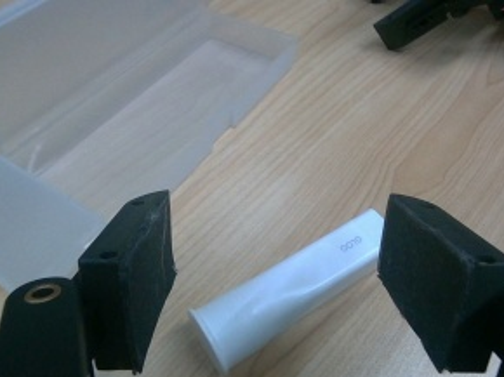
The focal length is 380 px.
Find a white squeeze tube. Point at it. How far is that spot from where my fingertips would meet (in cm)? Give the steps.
Where the fingertips would meet: pixel (275, 233), depth ≈ 11.4 cm
White squeeze tube: pixel (252, 313), depth ≈ 13.4 cm
Ahead = object depth - fingertip depth = 13.4 - 11.4 = 2.0 cm
Right of the fingertips ≈ -0.6 cm
Down from the fingertips ≈ 3.0 cm
Straight-line distance = √(ahead² + right² + down²) = √(2.0² + (-0.6)² + 3.0²) = 3.7 cm
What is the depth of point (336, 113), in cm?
22.7
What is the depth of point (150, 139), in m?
0.215
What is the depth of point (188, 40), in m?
0.260
